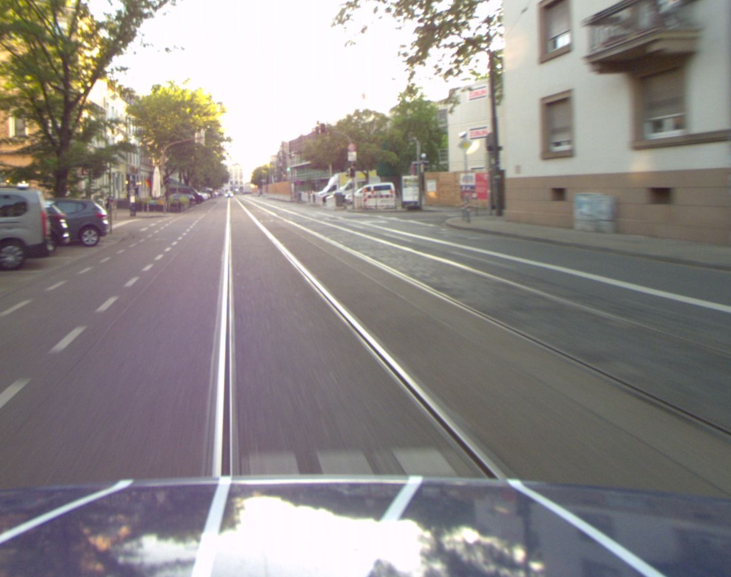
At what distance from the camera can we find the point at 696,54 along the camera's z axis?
1399cm

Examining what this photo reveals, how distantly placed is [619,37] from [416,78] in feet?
45.0

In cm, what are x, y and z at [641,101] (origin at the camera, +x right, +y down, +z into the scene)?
(668, -488, 1591)

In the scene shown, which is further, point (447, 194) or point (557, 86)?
point (447, 194)

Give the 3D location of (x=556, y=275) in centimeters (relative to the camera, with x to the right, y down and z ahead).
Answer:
(319, -34, 1138)

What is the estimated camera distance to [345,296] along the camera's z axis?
8910mm

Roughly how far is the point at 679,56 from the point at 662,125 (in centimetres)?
276

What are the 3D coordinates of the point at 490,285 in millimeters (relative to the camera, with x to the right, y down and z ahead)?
(1887, -117, 10328)

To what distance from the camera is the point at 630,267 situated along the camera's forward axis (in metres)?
12.6

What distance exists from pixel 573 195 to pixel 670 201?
337 centimetres

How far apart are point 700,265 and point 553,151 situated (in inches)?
348

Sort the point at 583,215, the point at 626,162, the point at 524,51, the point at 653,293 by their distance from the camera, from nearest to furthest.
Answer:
the point at 653,293, the point at 626,162, the point at 583,215, the point at 524,51

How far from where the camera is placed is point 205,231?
2223 centimetres

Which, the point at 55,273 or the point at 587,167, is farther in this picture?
the point at 587,167

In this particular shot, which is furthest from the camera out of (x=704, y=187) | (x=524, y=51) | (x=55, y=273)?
(x=524, y=51)

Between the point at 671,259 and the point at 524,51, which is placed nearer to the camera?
the point at 671,259

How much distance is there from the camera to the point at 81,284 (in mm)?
10008

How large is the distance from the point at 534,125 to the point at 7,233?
17.2m

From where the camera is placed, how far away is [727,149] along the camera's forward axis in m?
13.8

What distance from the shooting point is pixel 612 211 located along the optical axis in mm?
17227

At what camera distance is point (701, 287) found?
10.3 meters

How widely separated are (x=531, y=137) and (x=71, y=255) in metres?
15.9

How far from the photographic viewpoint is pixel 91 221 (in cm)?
1597
